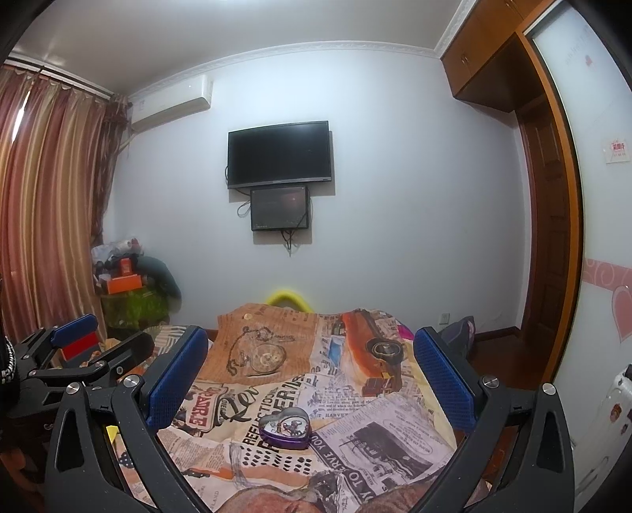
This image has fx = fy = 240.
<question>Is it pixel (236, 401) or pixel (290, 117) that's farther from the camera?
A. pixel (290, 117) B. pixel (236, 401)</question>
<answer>A</answer>
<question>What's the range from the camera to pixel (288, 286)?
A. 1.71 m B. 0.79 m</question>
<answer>A</answer>
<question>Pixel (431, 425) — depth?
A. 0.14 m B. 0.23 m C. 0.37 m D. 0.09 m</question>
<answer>C</answer>
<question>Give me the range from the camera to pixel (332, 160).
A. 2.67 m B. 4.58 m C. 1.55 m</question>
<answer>C</answer>
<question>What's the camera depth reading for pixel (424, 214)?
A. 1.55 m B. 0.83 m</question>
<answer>A</answer>
